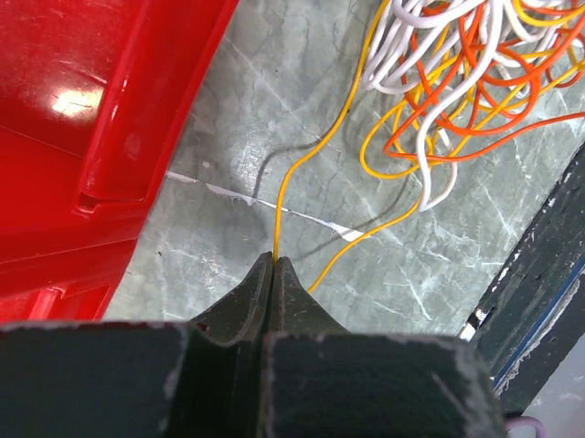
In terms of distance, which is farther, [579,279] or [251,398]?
[579,279]

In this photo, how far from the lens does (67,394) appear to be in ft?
0.100

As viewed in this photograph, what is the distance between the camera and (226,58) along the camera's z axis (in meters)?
0.133

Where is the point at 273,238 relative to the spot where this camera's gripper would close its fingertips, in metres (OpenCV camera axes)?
(-0.002, -0.009, 0.021)

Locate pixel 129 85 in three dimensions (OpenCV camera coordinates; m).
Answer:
(-0.040, -0.034, 0.087)

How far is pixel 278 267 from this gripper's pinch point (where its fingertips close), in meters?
0.022

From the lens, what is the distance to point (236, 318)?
0.083m

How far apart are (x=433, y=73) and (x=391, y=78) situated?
22 millimetres

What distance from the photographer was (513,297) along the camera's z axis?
0.785 ft

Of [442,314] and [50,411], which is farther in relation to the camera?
[442,314]

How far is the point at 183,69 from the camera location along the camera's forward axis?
0.097 meters

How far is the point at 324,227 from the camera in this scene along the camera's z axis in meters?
0.176

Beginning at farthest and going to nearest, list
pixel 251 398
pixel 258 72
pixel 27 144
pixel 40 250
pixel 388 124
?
1. pixel 388 124
2. pixel 258 72
3. pixel 27 144
4. pixel 40 250
5. pixel 251 398

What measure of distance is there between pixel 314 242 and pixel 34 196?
0.117m

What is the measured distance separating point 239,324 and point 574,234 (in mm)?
249

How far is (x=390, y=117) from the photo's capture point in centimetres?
16.2

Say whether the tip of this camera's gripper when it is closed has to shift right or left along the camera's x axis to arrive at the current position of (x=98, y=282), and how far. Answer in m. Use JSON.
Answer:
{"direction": "left", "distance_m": 0.055}

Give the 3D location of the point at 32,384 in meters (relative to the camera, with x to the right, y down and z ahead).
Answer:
(-0.023, 0.014, 0.031)

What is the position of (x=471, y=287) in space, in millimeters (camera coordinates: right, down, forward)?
(114, 42, 225)

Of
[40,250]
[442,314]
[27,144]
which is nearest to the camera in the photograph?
[40,250]

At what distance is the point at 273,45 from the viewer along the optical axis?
0.136 meters

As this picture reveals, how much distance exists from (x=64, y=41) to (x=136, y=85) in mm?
52

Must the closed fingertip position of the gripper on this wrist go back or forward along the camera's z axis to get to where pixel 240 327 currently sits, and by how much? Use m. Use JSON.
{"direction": "back", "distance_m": 0.073}

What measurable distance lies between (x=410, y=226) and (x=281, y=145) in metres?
0.086

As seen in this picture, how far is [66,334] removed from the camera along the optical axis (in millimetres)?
34

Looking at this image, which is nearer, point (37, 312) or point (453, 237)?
point (37, 312)

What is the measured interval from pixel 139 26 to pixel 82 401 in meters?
0.083
